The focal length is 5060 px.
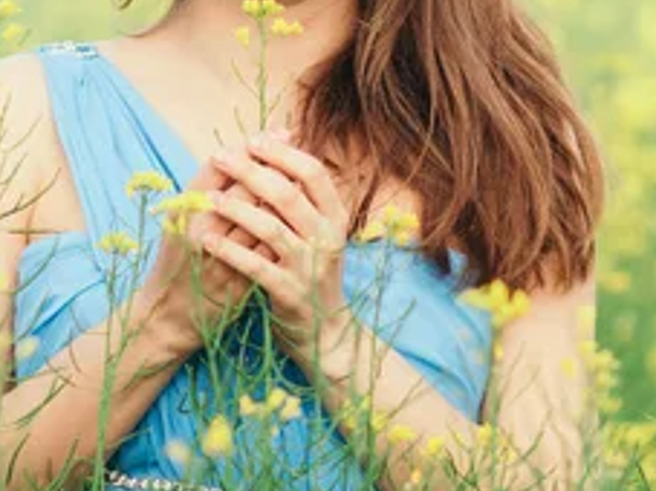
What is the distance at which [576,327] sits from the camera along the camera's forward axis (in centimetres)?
541

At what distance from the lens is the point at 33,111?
5306 millimetres

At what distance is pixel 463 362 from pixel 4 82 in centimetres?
58

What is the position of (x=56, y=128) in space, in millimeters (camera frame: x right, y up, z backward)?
(-284, 122, -5286)

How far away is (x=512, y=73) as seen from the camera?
5.54 metres

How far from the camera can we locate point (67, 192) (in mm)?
5263

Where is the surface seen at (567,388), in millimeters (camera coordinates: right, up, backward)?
(245, -146, -5170)

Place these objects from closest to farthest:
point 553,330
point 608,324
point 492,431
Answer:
1. point 492,431
2. point 553,330
3. point 608,324

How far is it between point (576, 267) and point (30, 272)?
0.67m

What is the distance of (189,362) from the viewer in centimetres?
492

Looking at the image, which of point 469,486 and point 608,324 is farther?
point 608,324

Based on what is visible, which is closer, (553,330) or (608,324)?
(553,330)

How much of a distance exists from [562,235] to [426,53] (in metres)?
0.25

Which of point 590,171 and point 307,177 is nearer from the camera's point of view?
point 307,177

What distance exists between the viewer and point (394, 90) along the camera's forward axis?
17.7 ft

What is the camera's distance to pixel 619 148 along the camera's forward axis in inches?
428

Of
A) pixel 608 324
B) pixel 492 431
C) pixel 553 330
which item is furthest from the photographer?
pixel 608 324

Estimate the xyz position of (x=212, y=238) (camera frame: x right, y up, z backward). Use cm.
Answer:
(-10, 1, -446)

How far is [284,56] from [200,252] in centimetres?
95

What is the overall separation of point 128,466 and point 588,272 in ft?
2.27

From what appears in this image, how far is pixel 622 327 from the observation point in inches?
358

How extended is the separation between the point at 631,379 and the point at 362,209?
3.55m

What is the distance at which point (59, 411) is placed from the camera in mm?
4722
